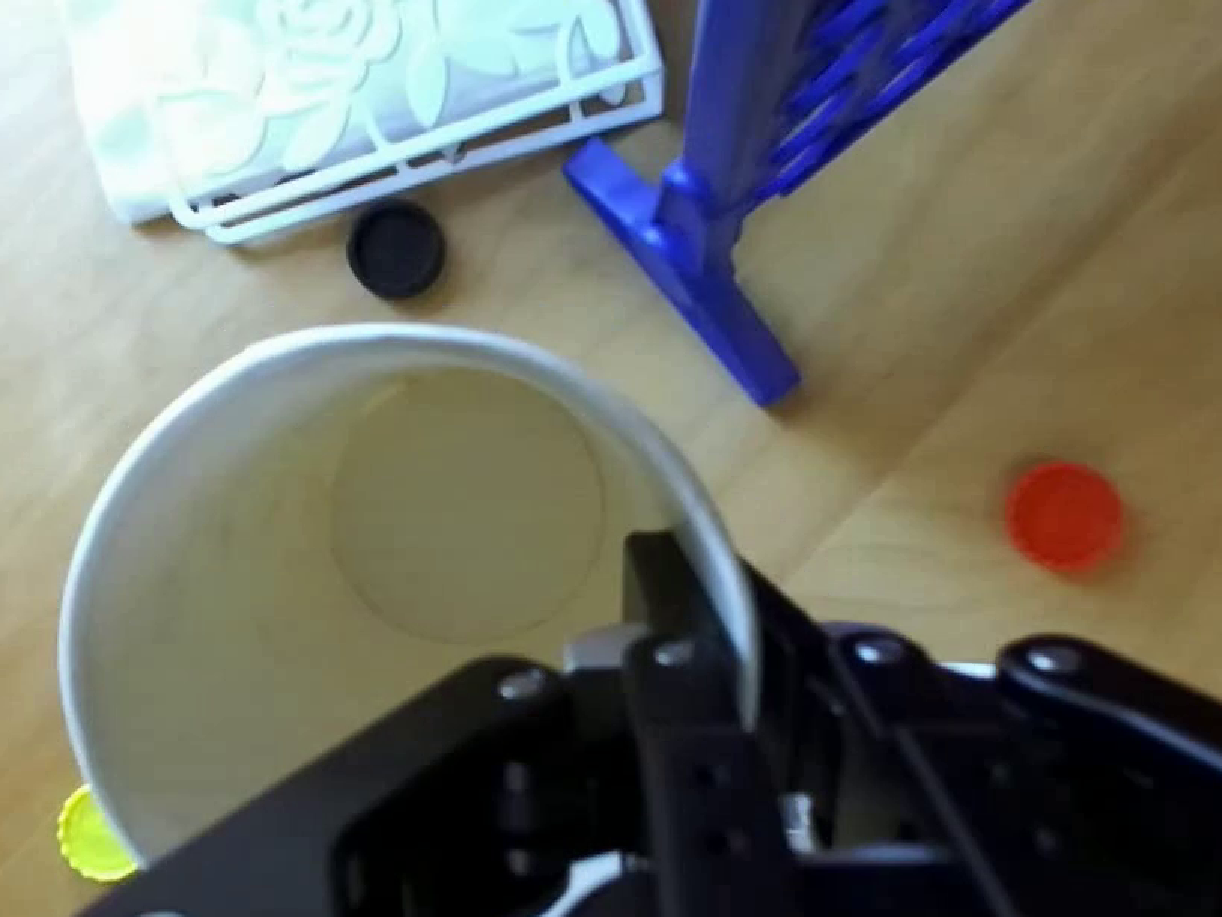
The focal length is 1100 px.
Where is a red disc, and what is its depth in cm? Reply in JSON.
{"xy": [1063, 506], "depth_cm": 33.0}
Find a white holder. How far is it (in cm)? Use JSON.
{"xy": [327, 62], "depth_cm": 32.4}
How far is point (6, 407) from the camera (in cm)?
37.8
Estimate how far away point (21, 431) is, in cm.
37.7
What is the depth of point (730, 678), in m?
0.125
